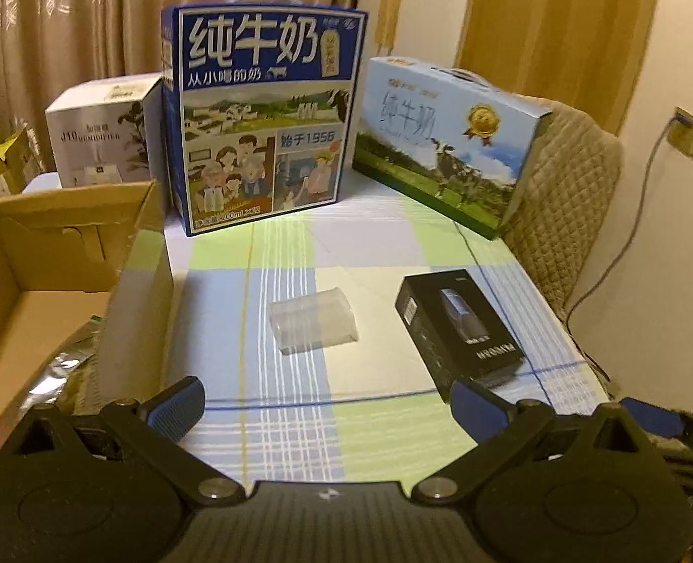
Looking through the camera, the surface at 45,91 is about 0.994m away.
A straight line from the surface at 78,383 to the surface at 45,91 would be 1.518m long.
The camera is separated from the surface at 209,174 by 0.404m.
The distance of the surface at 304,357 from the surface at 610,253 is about 0.859m.
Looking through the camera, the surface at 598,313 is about 0.833m away.
